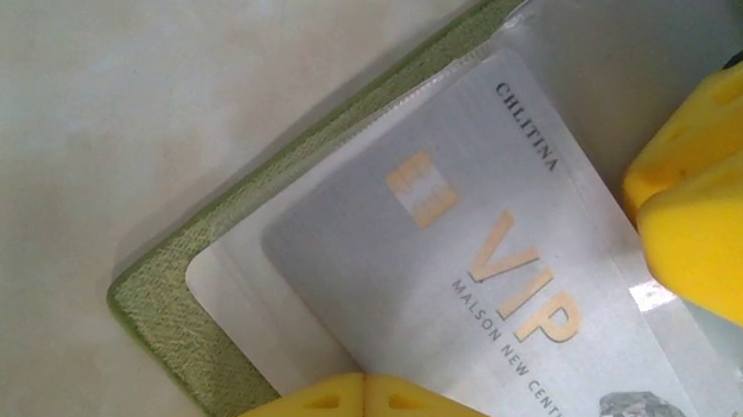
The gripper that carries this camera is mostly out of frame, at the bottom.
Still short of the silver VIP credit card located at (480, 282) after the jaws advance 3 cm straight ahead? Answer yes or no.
no
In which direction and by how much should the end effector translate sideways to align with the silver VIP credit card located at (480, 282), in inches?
right 0.8 in
